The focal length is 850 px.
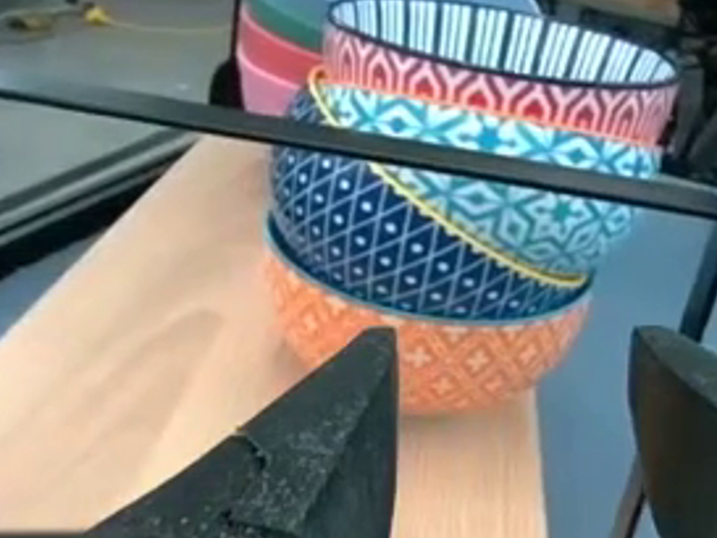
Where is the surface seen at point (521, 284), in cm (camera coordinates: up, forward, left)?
(-0.4, 24.5, -4.8)

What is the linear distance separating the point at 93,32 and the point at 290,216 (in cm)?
321.1

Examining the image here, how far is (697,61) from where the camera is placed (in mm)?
549

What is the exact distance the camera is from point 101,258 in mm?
376

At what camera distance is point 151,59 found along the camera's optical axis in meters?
3.00

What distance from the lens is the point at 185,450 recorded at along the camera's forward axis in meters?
0.28

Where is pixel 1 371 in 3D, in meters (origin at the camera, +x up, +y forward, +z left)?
(-0.034, 0.299, 0.119)

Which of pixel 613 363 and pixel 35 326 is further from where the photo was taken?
pixel 613 363

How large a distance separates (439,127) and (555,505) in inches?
7.00

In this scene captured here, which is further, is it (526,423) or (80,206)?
(80,206)

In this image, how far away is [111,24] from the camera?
10.885 ft

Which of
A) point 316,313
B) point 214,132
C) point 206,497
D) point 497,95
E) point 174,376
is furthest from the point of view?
point 174,376

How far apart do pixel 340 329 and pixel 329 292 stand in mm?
13

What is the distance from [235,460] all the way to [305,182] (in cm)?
18.4

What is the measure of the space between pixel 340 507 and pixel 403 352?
18.5cm

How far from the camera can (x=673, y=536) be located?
90 millimetres

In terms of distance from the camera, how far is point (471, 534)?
0.836ft

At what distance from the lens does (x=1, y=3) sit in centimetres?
322.8

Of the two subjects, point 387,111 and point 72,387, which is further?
point 72,387

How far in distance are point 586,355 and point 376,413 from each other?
0.38 meters

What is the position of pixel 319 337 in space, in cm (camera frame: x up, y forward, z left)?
(-2.1, 26.8, 1.1)

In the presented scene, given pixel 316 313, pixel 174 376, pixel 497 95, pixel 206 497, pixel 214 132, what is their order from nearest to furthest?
pixel 206 497, pixel 214 132, pixel 497 95, pixel 316 313, pixel 174 376

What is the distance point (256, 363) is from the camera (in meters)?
0.32
